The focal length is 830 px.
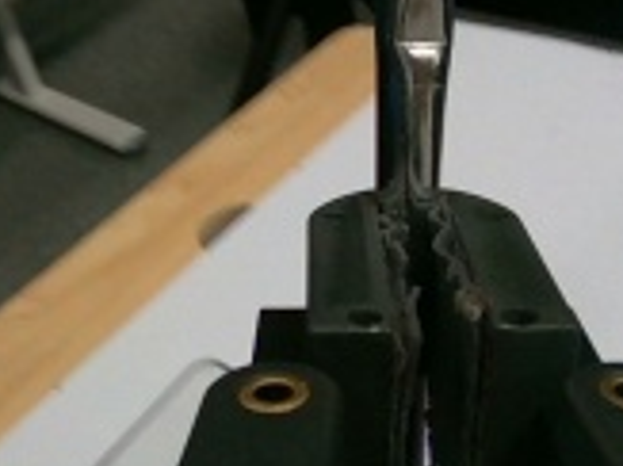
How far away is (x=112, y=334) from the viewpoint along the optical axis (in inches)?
18.59

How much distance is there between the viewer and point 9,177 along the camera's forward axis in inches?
65.10

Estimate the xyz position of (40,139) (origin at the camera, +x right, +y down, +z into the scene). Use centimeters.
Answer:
(-56.6, -19.5, 174.5)

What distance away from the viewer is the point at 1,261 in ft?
4.82

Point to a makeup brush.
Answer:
[410,28]

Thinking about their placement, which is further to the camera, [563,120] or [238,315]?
[563,120]

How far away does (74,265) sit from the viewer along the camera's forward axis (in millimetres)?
521

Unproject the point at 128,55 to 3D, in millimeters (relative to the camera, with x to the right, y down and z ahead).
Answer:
(-427, -415, 1948)

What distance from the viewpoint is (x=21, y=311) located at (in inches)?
19.58

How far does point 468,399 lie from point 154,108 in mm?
1739

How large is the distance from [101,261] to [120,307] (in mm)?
45

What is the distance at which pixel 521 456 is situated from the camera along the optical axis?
0.262ft

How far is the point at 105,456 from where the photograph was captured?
1.235ft

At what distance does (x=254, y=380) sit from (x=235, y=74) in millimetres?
1791

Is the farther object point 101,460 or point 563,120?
point 563,120

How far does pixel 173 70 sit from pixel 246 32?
20.4 cm

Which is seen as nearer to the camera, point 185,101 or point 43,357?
point 43,357

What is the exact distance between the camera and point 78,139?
172.3 cm
